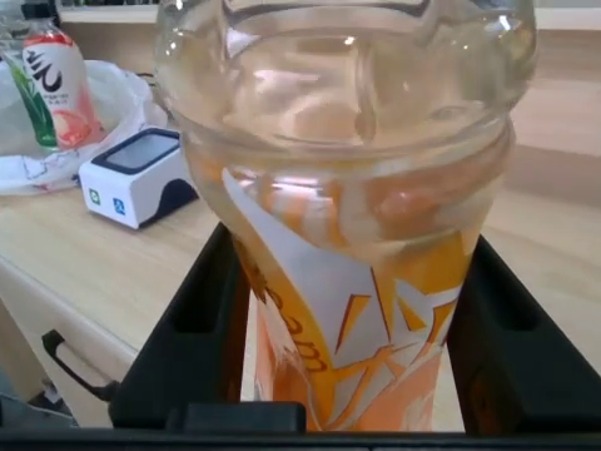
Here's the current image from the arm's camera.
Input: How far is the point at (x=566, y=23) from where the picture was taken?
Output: Around 38 cm.
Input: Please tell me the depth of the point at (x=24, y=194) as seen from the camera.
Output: Around 54 cm.
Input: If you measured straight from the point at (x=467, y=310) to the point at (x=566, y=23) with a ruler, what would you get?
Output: Around 41 cm.
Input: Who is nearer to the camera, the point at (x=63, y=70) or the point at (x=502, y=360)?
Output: The point at (x=502, y=360).
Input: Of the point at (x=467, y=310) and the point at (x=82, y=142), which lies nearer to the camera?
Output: The point at (x=467, y=310).
